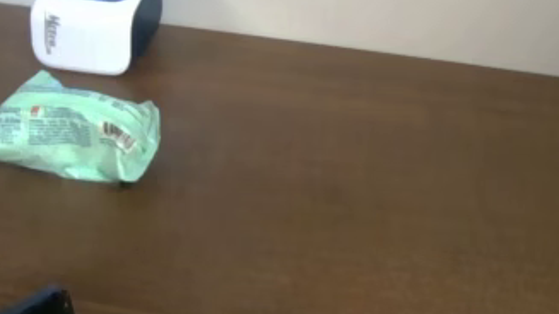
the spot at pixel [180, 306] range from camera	312 millimeters.
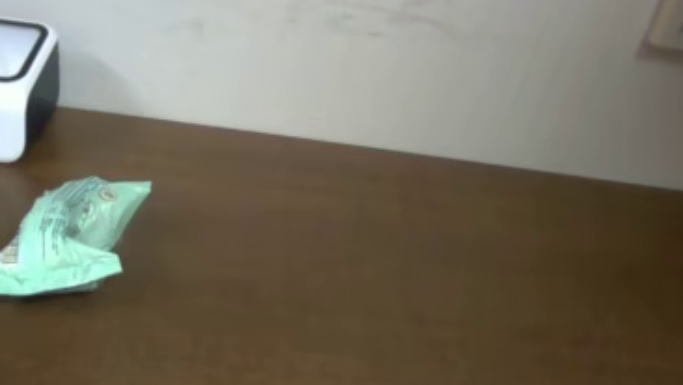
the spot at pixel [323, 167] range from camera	578 millimeters.
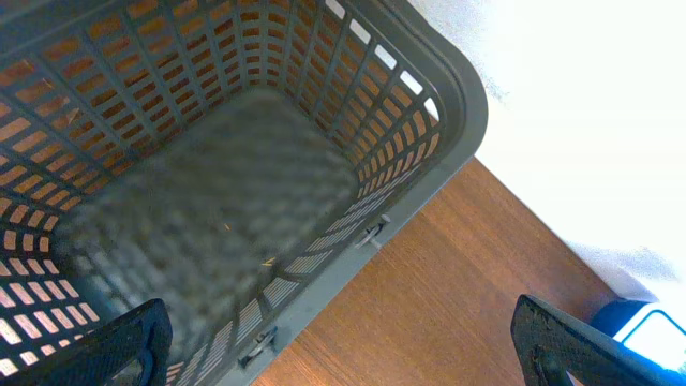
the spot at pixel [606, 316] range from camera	546 millimeters.
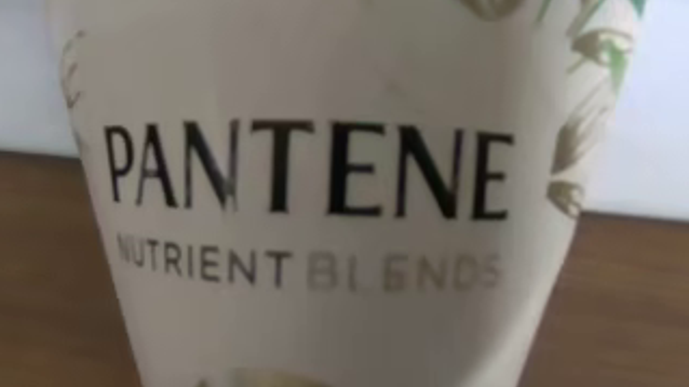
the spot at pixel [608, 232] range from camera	268 millimeters.
